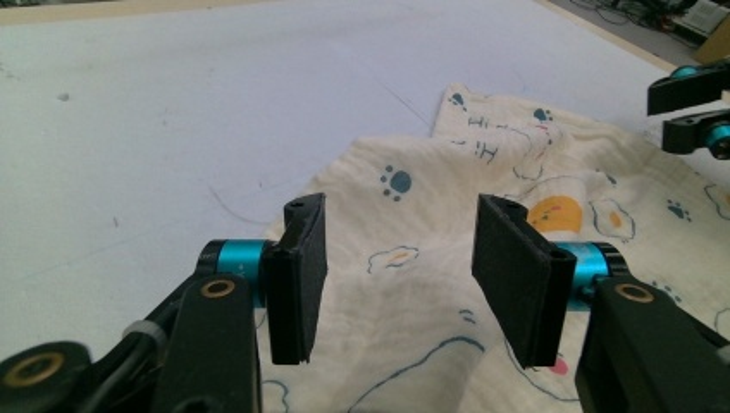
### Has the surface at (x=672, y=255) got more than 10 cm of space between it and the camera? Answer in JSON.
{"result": true}

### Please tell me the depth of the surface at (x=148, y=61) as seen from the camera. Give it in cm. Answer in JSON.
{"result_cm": 24.8}

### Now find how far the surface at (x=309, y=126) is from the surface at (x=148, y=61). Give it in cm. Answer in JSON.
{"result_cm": 12.1}

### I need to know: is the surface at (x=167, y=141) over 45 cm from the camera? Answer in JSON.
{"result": false}

